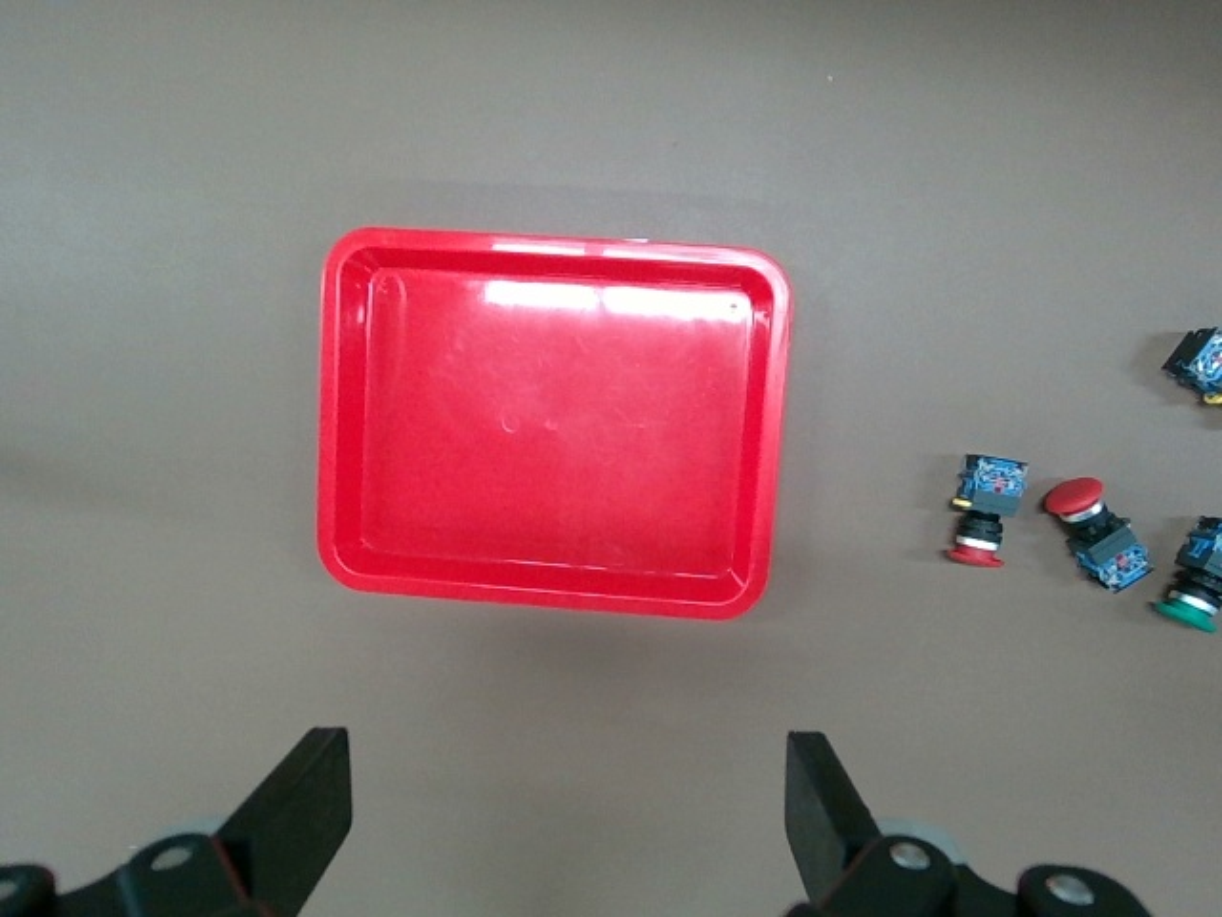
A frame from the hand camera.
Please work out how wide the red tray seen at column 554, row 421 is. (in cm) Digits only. 33.1
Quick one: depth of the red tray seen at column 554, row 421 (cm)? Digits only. 55.5
